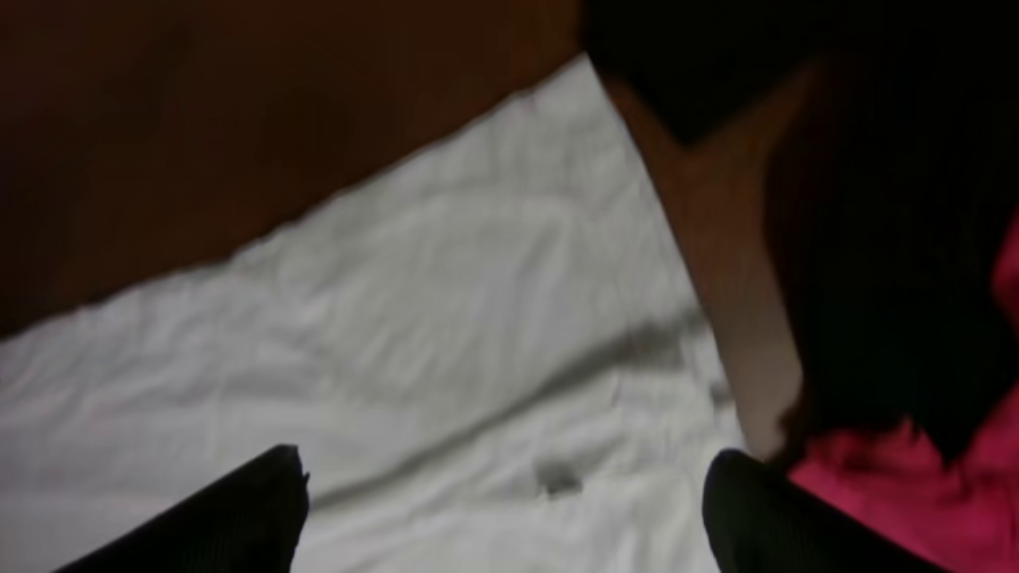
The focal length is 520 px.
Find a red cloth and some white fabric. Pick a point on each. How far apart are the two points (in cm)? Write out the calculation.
Red cloth: at (940, 508), depth: about 20.2 cm
White fabric: at (451, 336), depth: about 25.5 cm
Difference in the image plane: about 20.8 cm
Depth difference = 25.5 - 20.2 = 5.3 cm
Total distance = sqrt(difference in the image plane^2 + depth difference^2) = sqrt(20.8^2 + 5.3^2) = 21.5 cm
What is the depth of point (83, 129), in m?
0.267
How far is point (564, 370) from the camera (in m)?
0.251
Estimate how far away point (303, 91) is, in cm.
25.3
